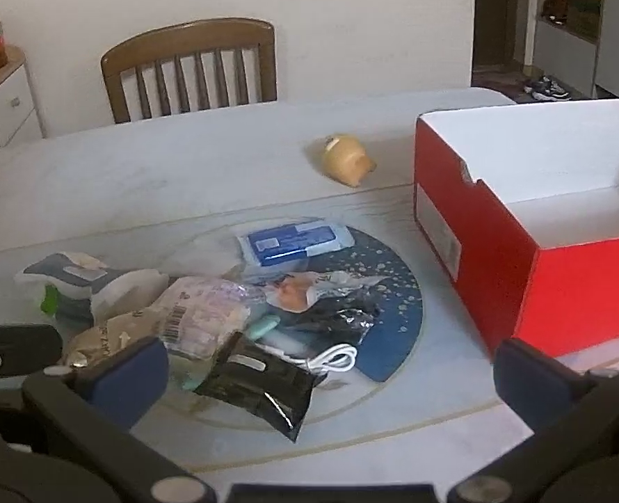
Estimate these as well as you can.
Operator: Is the spot at pixel (420,66) farther from the camera than the spot at pixel (117,280), or is it the other way around?
Robot: spot at pixel (420,66)
Operator: the depth at the spot at pixel (544,458)? I need it in cm. A rough figure will do. Just the number.
Robot: 6
Operator: From the viewpoint of this shot, is the spot at pixel (526,165) under 70 centimeters away? Yes or no?
Robot: yes
Operator: Compared with the spot at pixel (194,23), is the spot at pixel (494,347) farther from the camera? Yes or no?
Robot: no
Operator: What's the distance to the spot at pixel (383,282) from the camera position? I need it in cm. A rough figure will do. Just the number.
Robot: 43
